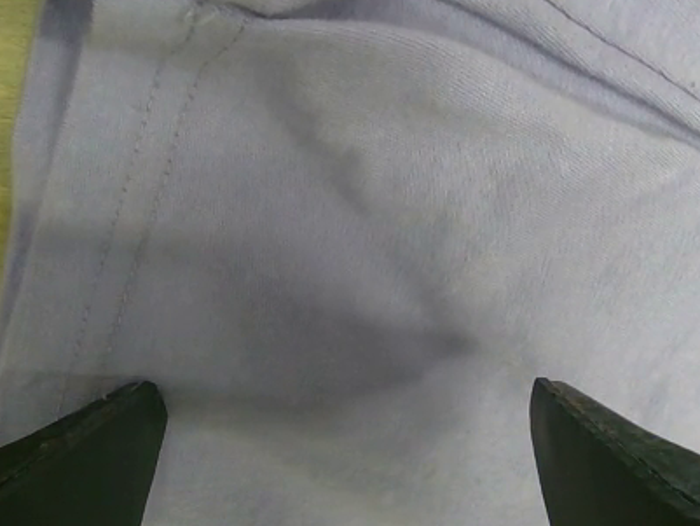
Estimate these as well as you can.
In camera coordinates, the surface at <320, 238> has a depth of 0.154 m.
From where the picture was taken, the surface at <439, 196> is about 0.155 m away.
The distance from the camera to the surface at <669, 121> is 0.163 m.
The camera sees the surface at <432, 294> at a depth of 0.163 m.
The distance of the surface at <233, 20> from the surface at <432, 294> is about 0.074 m.
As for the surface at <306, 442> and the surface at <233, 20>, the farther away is the surface at <306, 442>.
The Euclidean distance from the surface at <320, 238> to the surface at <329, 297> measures 0.014 m.
